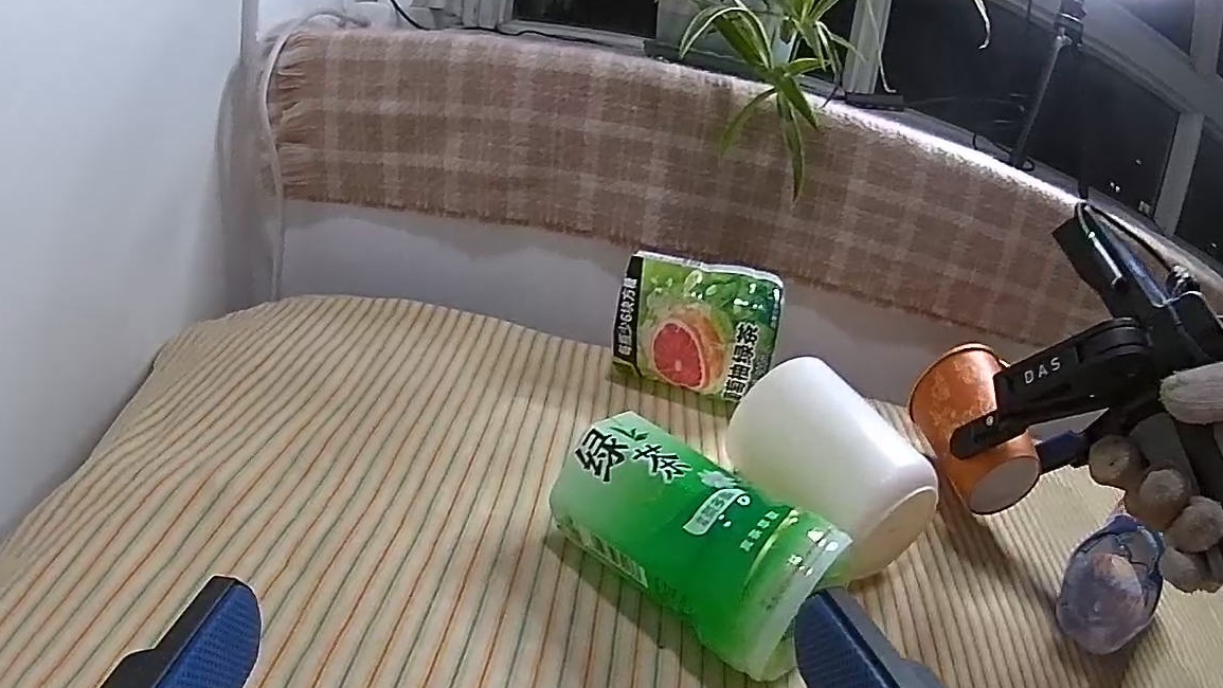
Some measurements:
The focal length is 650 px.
[request] Of right or left, which half of the picture contains the white cup?
[reply] Right.
[request] Which side edge of the image is the white cup close to, right or left?
[reply] Right.
[request] Considering only the green grapefruit packet at <691, 324> and the green tea bottle at <733, 558>, is the green tea bottle at <733, 558> in the foreground or the background?
[reply] The foreground.
